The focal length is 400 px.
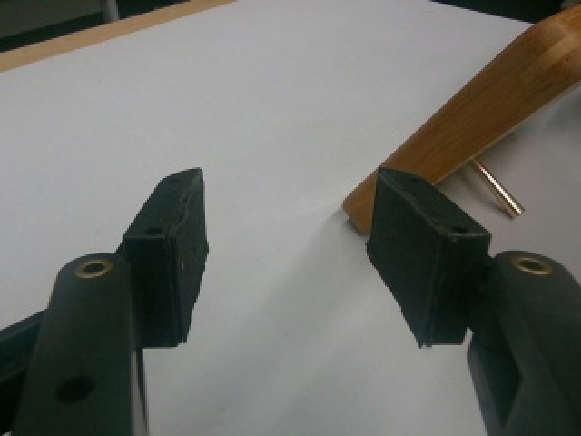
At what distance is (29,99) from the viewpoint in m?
0.289

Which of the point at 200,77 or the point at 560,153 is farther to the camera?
the point at 200,77

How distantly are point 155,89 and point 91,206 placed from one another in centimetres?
14.0

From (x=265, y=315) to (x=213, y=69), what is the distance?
249 mm

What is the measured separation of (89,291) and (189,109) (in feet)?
0.815

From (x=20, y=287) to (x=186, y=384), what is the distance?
3.59 inches

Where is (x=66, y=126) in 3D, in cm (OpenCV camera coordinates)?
(-15.7, -6.4, 26.4)

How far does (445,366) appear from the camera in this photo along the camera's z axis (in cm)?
16.2

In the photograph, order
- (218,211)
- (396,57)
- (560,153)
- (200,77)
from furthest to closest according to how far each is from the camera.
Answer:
(396,57), (200,77), (560,153), (218,211)

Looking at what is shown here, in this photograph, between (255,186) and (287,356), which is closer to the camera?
(287,356)

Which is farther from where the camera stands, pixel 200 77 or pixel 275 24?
pixel 275 24

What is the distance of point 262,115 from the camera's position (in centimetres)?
29.3

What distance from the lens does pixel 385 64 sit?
373mm

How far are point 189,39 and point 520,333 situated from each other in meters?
0.405

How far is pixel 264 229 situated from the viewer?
0.683 feet

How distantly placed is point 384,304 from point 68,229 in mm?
161

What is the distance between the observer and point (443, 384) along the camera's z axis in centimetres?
15.6

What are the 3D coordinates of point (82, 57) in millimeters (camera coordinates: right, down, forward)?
(-190, -147, 347)

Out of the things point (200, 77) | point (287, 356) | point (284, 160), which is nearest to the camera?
point (287, 356)

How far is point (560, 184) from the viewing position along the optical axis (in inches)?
10.11

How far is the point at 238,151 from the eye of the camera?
0.258m

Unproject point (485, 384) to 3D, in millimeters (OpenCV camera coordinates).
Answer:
(36, 31, 74)

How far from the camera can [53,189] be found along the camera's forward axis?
0.713 ft
